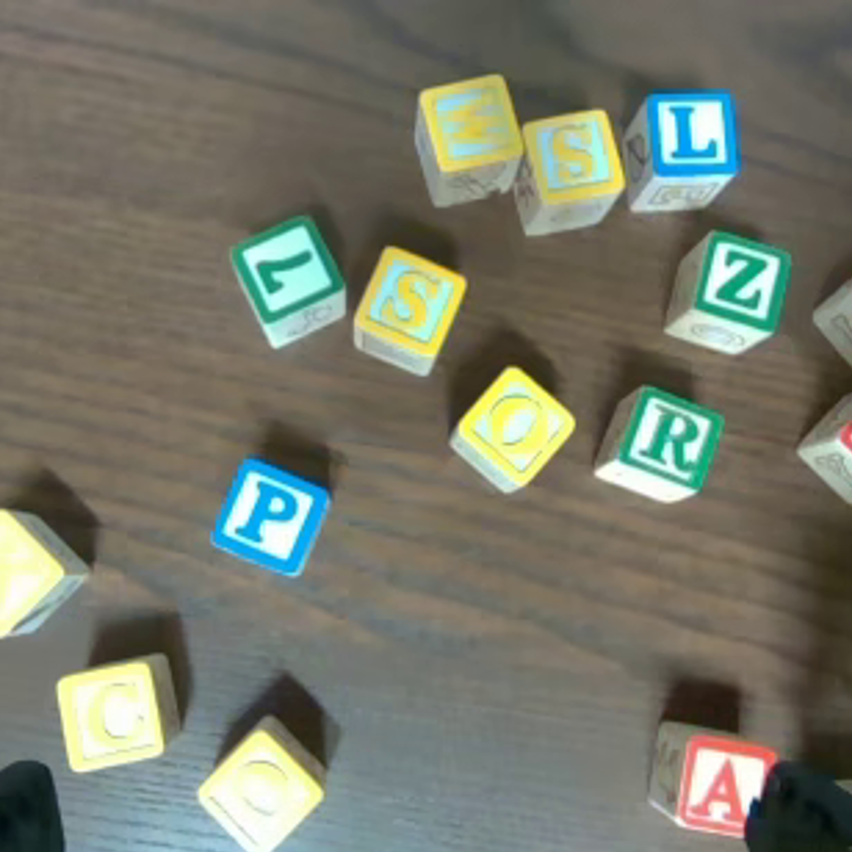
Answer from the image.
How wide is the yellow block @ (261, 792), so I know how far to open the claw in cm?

~3.4 cm

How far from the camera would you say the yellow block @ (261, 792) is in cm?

~28.3 cm

